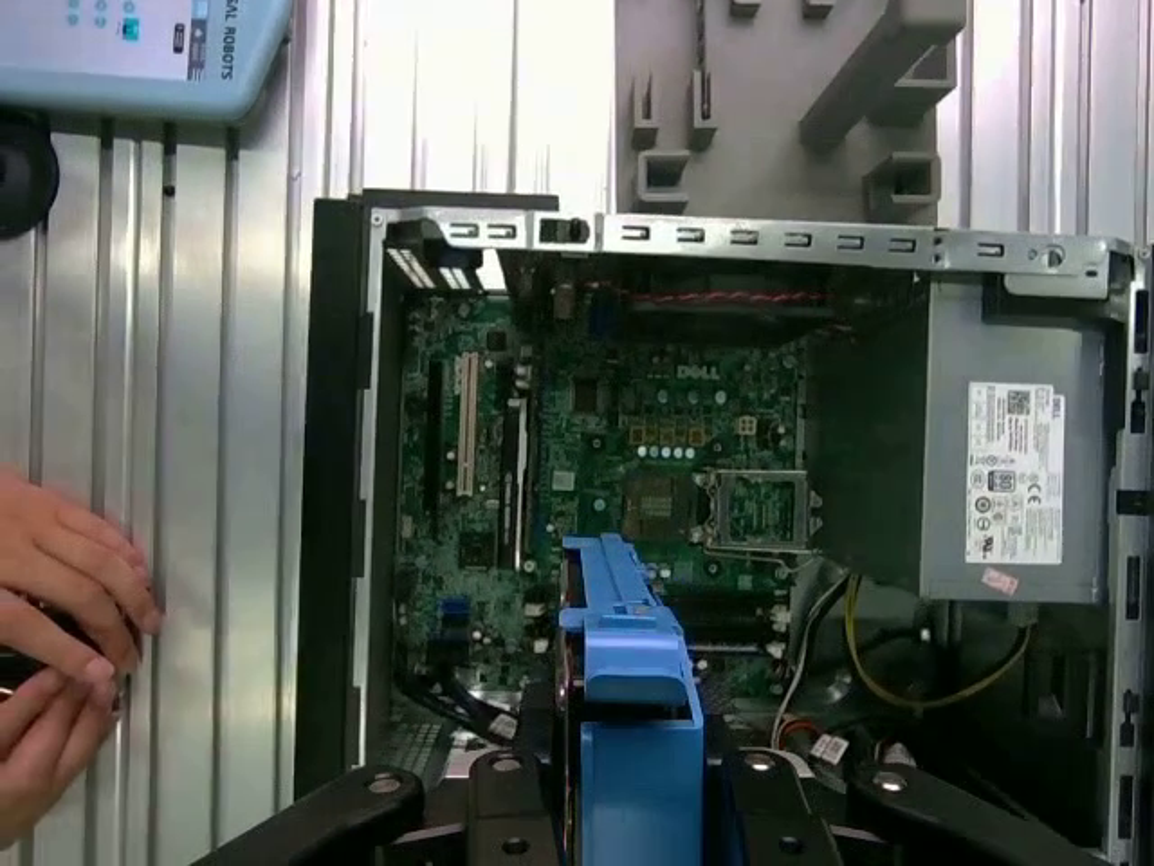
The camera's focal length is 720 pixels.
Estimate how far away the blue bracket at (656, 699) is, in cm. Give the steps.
Actual size ≈ 2.0 cm
Endpoints: (584, 705), (696, 696)
Size in the image = √((696 − 584)² + (705 − 696)²) = 112 px
Depth = focal length × actual size / size in the image = 720 × 2.0 / 112 = 12.9 cm
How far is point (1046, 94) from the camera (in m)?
0.472
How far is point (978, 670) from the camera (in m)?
0.425
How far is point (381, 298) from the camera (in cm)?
29.2
